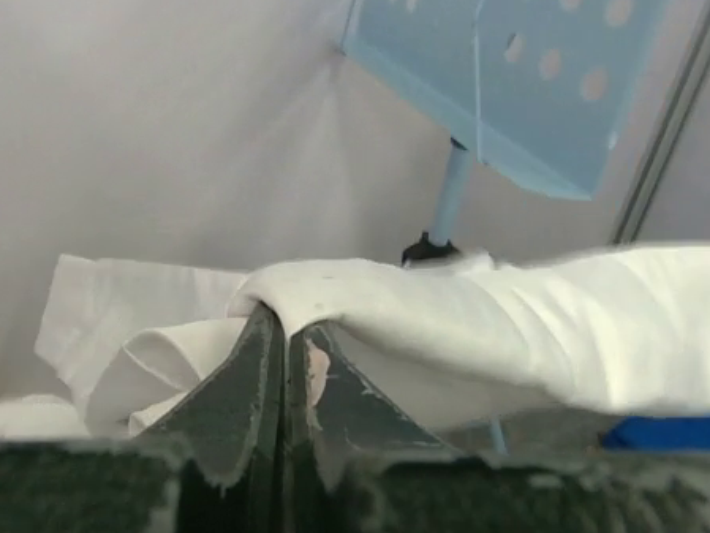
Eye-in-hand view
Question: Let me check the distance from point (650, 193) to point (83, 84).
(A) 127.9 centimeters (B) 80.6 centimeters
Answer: B

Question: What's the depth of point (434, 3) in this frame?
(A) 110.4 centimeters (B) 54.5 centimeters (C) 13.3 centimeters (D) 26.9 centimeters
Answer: B

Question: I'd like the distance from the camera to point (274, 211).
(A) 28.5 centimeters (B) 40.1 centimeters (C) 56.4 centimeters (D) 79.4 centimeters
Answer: D

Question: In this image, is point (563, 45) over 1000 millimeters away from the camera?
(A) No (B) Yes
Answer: A

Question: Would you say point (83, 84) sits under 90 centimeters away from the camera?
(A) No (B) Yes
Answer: B

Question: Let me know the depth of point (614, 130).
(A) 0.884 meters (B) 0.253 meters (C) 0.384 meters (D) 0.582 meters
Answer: C

